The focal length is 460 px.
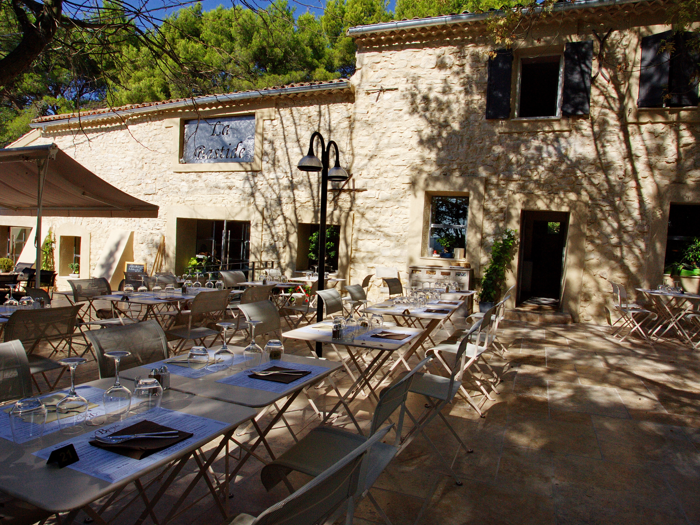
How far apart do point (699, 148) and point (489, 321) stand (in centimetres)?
625

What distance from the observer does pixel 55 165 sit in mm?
4992

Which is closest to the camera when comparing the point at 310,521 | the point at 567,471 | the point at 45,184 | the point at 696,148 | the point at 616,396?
the point at 310,521

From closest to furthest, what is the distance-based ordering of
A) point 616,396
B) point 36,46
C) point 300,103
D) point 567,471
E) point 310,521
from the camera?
point 310,521, point 567,471, point 36,46, point 616,396, point 300,103

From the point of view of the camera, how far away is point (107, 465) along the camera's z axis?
52.7 inches

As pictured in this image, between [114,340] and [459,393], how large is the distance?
9.84 feet

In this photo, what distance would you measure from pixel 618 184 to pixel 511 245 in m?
2.06

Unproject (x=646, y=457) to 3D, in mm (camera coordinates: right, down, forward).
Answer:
(2024, 1331, 3228)

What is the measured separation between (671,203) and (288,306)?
6832 mm

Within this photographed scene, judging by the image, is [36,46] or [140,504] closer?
[140,504]

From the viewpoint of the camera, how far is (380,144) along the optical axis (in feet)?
31.4

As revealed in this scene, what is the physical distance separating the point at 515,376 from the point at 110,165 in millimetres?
11555

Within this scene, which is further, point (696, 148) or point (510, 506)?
point (696, 148)

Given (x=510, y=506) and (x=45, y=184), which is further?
(x=45, y=184)

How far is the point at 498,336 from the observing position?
23.5 feet

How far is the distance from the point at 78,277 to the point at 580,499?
43.5ft

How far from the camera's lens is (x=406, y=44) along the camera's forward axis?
9365 millimetres

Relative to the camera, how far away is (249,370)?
2382mm

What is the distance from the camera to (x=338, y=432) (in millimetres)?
2336

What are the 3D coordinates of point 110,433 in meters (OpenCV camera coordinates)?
(-0.81, 0.58, 1.54)

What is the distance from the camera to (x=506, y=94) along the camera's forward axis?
8752 mm

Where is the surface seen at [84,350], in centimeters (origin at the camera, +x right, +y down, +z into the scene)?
(-283, 94, 489)

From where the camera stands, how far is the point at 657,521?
2463 millimetres
